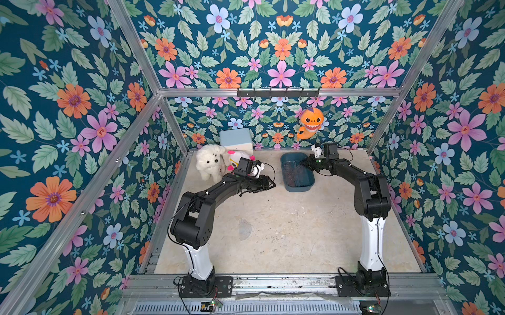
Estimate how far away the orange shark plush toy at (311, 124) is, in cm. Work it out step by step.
Real size ≈ 10.1 cm
Edge pixels: (302, 123), (320, 126)
Size in pixels = √((320 − 302)² + (126 − 123)²) = 18 px
Focal length ≈ 190 px
Depth = focal length × real size ÷ size in pixels = 190 × 10.1 ÷ 18 = 106.6 cm
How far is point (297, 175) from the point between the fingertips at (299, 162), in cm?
8.5
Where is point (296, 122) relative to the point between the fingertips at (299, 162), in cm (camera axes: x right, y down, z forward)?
-0.6, -23.6, 6.1
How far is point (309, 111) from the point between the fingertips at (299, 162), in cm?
27.2
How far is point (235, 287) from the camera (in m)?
0.762
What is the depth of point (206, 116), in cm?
108.0
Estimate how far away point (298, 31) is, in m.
0.758
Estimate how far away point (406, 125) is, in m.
0.947
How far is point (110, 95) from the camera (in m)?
0.696
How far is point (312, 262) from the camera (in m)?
0.816
